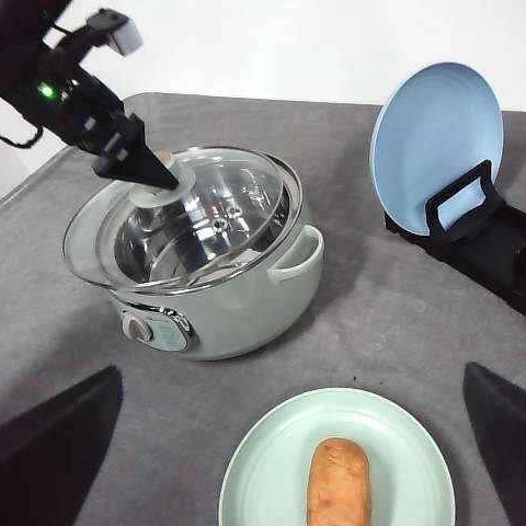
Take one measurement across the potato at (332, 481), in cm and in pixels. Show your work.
True size ≈ 4.8 cm
Opposite edges: (309, 481), (368, 481)
Apparent size = 368 − 309 = 59 px
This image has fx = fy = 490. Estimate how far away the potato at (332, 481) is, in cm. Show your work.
Depth = focal length × true size / apparent size = 490 × 4.8 / 59 = 39.9 cm
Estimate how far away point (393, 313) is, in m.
0.568
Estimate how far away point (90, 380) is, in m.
0.114
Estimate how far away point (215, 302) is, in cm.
48.3
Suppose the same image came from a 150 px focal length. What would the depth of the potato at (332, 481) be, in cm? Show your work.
Depth = focal length × true size / apparent size = 150 × 4.8 / 59 = 12.2 cm
